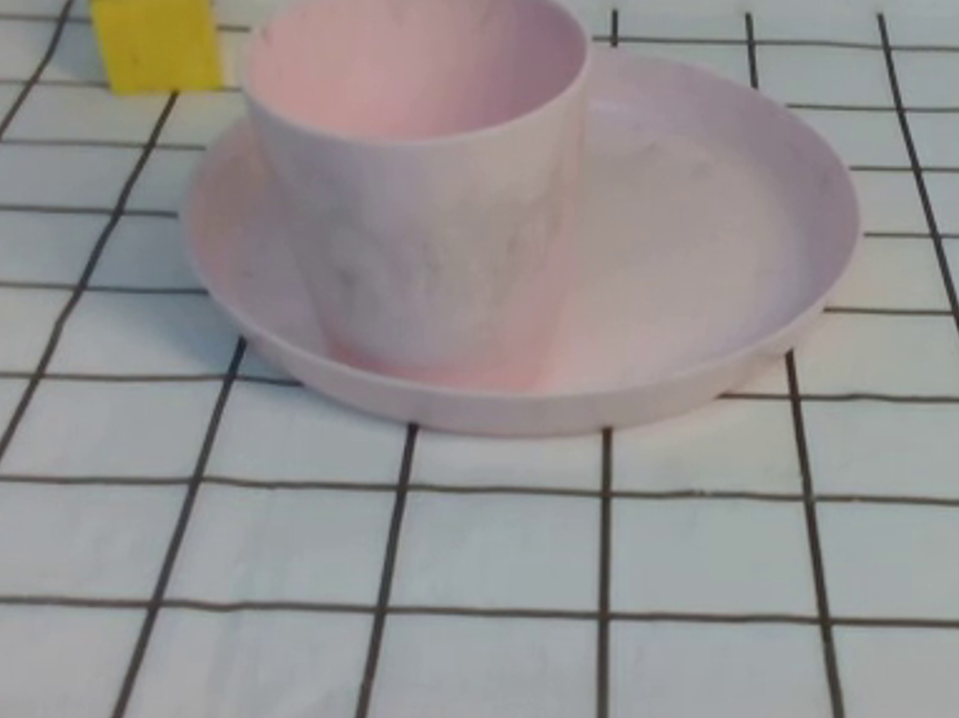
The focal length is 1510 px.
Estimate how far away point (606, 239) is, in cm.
47.4
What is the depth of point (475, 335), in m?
0.40
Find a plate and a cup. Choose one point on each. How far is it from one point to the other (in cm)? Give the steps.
Plate: pixel (716, 239), depth ≈ 47.4 cm
Cup: pixel (415, 101), depth ≈ 42.6 cm
Gap across the image ≈ 9.3 cm
Depth gap = 47.4 - 42.6 = 4.8 cm
Distance = √(gap across the image² + depth gap²) = √(9.3² + 4.8²) = 10.5 cm
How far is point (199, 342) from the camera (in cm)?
43.2
